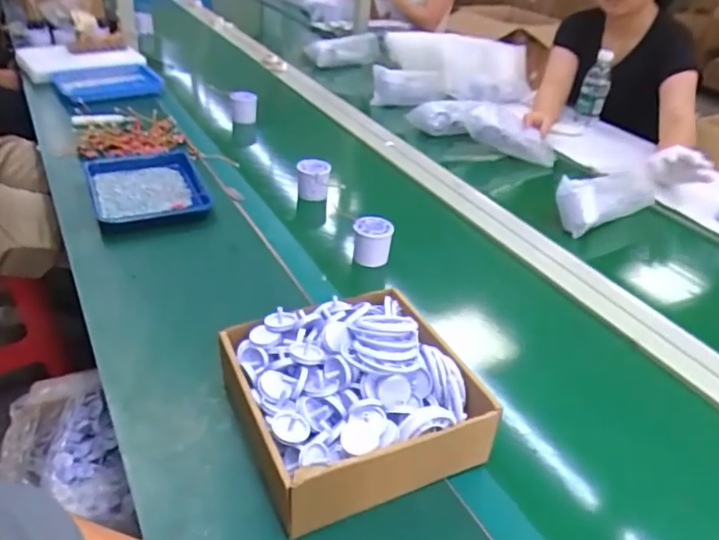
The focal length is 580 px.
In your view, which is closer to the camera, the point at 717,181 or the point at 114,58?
the point at 717,181

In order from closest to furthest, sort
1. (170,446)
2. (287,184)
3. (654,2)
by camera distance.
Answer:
(170,446), (654,2), (287,184)

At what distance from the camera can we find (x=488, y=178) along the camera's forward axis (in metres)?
1.217

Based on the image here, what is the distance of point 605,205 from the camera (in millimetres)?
977

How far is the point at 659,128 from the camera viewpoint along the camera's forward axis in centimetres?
126.1

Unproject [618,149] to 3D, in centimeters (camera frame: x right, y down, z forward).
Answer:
(60.1, -28.1, 134.3)

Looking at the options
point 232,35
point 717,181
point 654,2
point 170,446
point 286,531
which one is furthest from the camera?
point 232,35

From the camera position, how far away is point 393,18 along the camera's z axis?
1898 mm

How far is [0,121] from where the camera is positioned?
1.533 metres

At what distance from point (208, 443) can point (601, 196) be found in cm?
74.3

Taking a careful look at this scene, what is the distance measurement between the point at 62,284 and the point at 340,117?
781mm

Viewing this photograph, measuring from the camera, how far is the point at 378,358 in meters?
0.509

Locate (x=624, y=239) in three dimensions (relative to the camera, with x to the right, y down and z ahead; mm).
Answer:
(453, -52, 988)

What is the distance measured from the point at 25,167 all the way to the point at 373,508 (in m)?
1.112

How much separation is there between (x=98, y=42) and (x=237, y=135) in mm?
460

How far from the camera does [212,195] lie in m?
0.862

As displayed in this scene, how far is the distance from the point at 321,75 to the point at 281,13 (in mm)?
679

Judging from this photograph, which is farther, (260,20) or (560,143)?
(260,20)

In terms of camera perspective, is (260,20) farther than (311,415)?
Yes

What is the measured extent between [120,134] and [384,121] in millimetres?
568

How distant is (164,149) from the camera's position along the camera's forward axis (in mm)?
983

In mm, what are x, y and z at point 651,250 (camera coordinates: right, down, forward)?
(505, -33, 1002)

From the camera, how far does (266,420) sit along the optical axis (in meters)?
0.478
